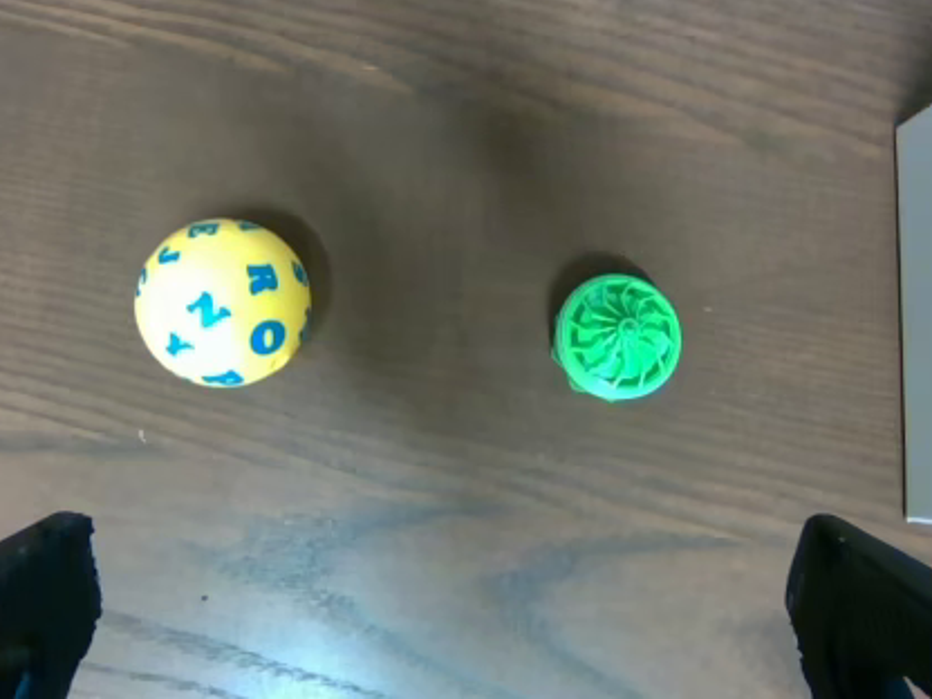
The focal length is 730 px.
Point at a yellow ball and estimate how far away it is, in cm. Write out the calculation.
Location: (220, 294)
Endpoints: (162, 243), (284, 365)
Apparent size = √((284 − 162)² + (365 − 243)²) = 173 px
Real size ≈ 6.3 cm
Depth = focal length × real size ÷ apparent size = 730 × 6.3 ÷ 173 = 26.6 cm
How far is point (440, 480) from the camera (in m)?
0.307
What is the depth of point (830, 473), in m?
0.315
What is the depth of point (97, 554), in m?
0.295
